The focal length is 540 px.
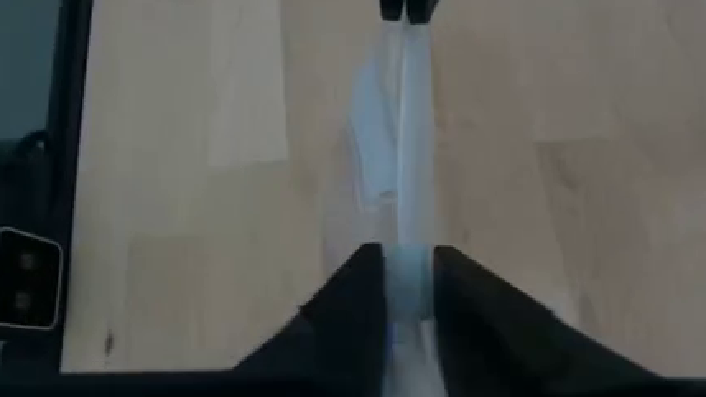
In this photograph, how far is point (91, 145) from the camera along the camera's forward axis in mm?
296

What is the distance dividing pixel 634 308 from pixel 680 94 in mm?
116

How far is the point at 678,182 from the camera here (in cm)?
26.1

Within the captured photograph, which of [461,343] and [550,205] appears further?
[550,205]

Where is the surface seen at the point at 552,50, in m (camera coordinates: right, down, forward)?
(0.109, -0.081, 0.288)

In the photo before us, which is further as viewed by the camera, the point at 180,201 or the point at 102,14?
the point at 102,14

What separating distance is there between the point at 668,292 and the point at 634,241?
27 mm

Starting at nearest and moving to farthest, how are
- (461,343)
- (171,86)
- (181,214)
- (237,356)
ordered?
(461,343)
(237,356)
(181,214)
(171,86)

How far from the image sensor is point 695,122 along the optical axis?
0.882 ft

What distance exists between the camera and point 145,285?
0.270 m

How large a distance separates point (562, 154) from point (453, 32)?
91 millimetres

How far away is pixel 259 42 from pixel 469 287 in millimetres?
257

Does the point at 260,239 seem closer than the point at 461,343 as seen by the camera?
No

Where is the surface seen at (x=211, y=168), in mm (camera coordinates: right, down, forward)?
(-76, -16, 286)

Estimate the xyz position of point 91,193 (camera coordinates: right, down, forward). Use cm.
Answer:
(-14.1, -0.3, 28.8)

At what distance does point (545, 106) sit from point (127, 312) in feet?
0.781

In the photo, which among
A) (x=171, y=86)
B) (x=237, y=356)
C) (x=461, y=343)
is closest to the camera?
(x=461, y=343)

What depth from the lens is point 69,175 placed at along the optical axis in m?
0.292

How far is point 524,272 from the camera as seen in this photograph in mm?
255

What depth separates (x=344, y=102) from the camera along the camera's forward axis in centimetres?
29.0

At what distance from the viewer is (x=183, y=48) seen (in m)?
0.311

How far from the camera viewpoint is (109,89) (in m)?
0.307

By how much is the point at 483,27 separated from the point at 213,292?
8.03 inches
